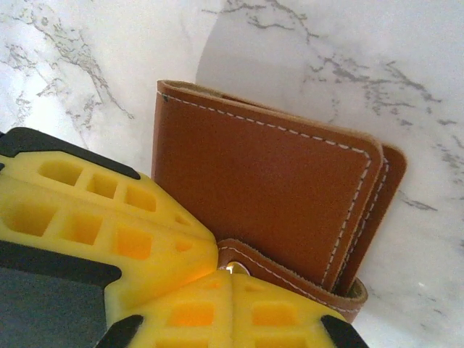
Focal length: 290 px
**quick check: the card holder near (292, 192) left or right of the tool tip
Use a full sentence.**
Measured against the claw, the card holder lies right.

**Looking at the wrist camera feed, what's the up/down separation between the card holder and the gripper's pointing line? Use a full sentence.**
The up/down move of the end effector in its own frame that lines it up with the card holder is 3.6 cm up.

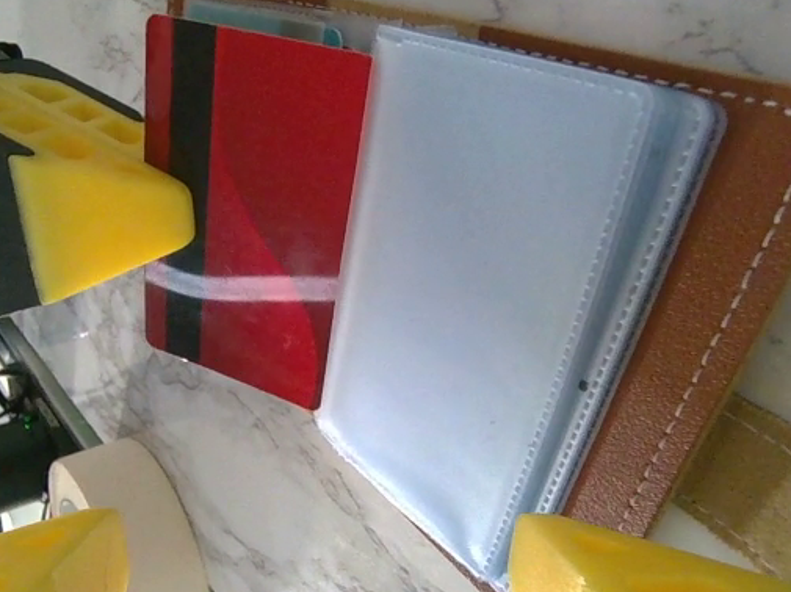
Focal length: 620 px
**quick check: the card holder near (525, 193) left or right of the tool tip
Use a full sentence.**
Measured against the claw, the card holder near (525, 193) lies right.

**Looking at the wrist camera feed, what's the up/down separation between the red credit card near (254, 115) and the gripper's pointing line? Use a full sentence.**
The up/down move of the end effector in its own frame that lines it up with the red credit card is 5.4 cm up.

